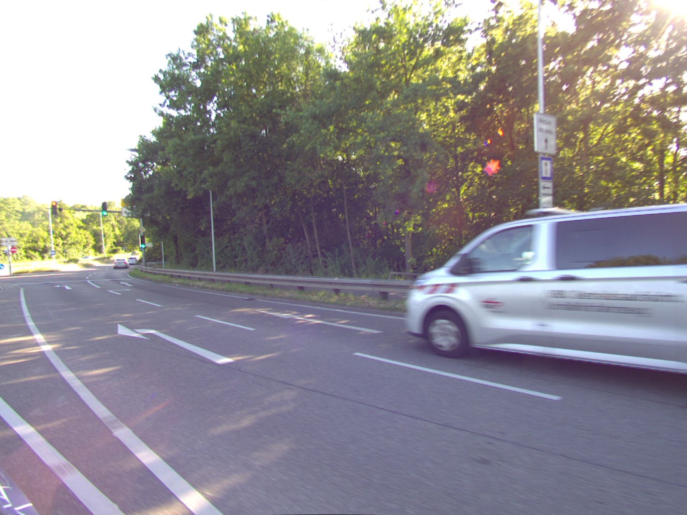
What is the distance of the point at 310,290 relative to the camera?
1442 centimetres

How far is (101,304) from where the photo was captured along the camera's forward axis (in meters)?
14.7

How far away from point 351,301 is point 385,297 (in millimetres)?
1062

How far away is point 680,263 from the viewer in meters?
4.33

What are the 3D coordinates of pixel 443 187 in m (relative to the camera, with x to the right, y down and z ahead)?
(3.67, -2.53, 16.02)

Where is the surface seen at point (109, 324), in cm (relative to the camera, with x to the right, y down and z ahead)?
(-534, 149, 958)

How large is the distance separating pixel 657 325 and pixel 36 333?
1036 centimetres

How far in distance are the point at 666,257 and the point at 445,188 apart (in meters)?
11.5

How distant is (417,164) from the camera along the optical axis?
1488 cm

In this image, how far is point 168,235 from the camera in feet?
129

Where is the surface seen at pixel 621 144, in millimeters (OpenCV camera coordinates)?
(8281, -3277, 13083)

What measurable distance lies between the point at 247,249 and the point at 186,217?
12517mm

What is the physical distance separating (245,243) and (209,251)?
6.98m

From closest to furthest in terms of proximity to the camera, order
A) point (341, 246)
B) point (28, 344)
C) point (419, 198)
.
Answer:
point (28, 344), point (419, 198), point (341, 246)

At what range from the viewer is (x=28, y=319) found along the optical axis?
36.0 feet

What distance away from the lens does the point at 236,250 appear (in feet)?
86.6

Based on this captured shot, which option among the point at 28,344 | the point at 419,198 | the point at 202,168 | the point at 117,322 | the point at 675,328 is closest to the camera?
the point at 675,328

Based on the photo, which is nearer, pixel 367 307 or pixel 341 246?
pixel 367 307

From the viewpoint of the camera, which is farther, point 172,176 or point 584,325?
point 172,176

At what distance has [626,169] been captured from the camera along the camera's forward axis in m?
10.9

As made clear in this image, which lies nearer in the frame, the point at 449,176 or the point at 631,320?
the point at 631,320

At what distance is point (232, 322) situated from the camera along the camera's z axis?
987 centimetres

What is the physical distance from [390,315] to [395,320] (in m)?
0.89
